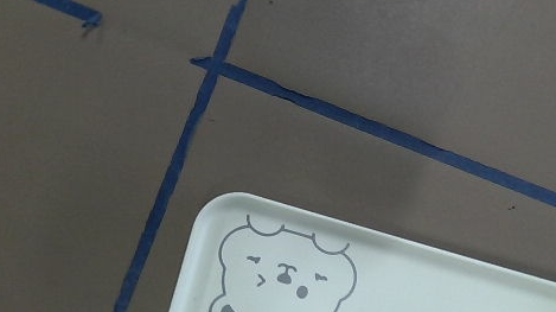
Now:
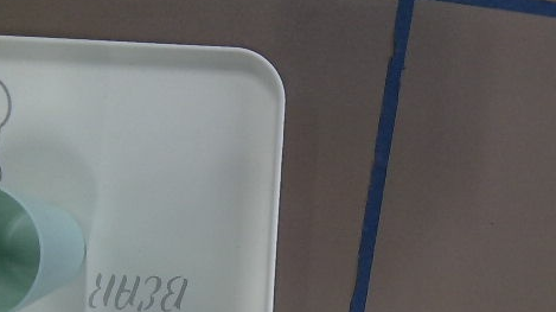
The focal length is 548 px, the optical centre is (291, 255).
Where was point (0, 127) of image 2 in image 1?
[341, 300]
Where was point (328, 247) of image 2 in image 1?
out of view
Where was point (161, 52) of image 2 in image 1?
[498, 270]
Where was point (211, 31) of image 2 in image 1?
[542, 259]
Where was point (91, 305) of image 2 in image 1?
out of view
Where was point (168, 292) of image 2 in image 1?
out of view
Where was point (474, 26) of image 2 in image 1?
out of view
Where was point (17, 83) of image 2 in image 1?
[365, 266]
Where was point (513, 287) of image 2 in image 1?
out of view
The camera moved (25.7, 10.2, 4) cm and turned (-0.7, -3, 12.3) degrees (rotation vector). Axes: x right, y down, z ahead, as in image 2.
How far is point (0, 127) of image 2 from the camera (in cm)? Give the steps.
In image 1: (341, 300)
Lens distortion: small
With the camera's turn undone = (341, 300) rotated by (0.7, 3, -12.3) degrees = (378, 279)
Parallax in x = 378 - 0 = 378 px
Pixels from centre = 378 - 291 = 87 px
Depth = (focal length · move right - pixels from centre · move ahead) / parallax = (548 · 25.7 - 87 · 4) / 378 = (14083.6 - 348) / 378 = 13735.6 / 378 = 36.3 cm
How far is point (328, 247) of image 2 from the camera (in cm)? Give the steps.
In image 1: out of view, so can't triangulate
Depth by eye ≈ 36.4 cm
